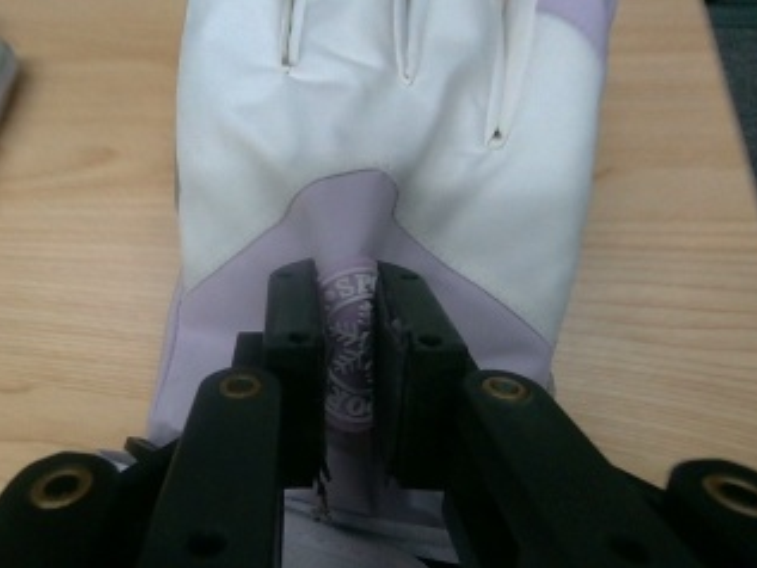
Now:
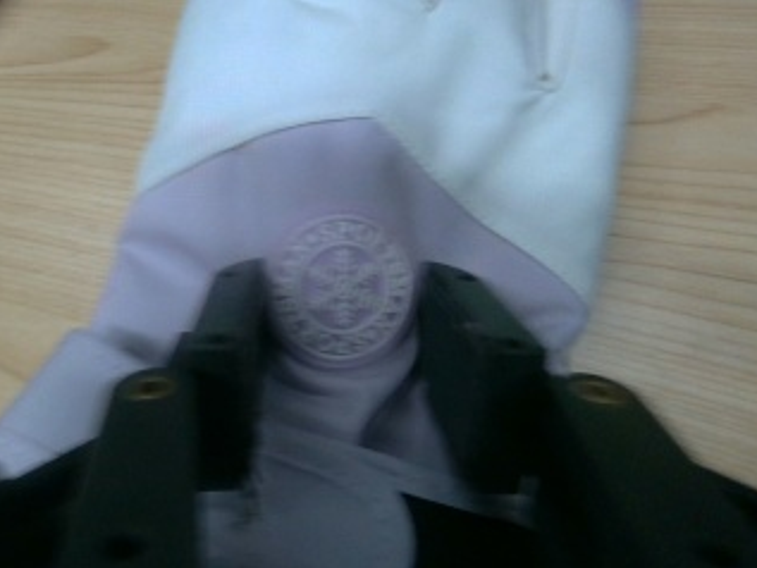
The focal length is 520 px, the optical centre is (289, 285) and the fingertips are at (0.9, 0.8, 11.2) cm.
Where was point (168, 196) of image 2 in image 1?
[224, 278]
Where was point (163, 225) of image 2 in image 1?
[219, 306]
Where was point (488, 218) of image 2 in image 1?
[455, 262]
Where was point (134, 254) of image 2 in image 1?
[191, 336]
